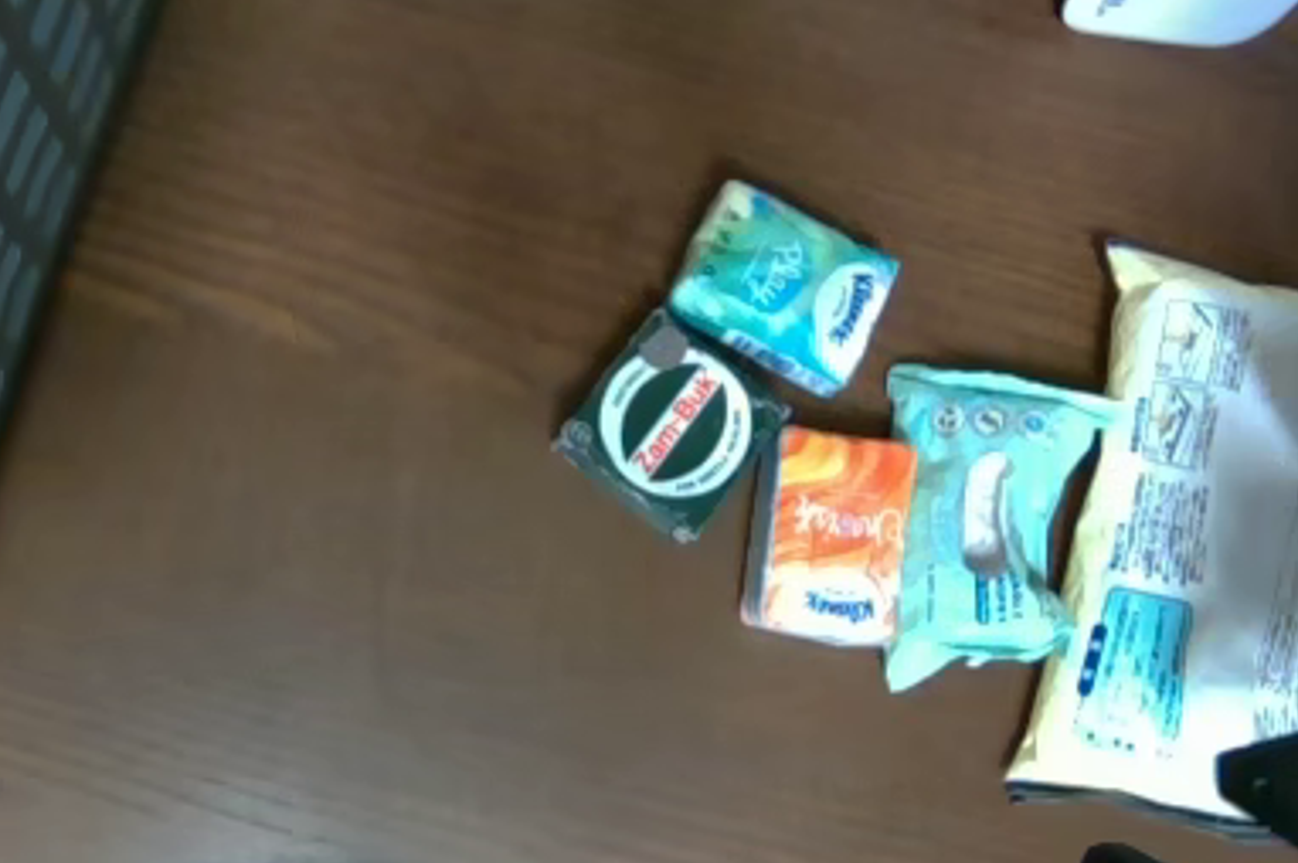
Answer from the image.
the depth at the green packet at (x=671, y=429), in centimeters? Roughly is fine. Around 40 centimeters.
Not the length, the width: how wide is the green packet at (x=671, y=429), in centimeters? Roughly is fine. Probably around 6 centimeters.
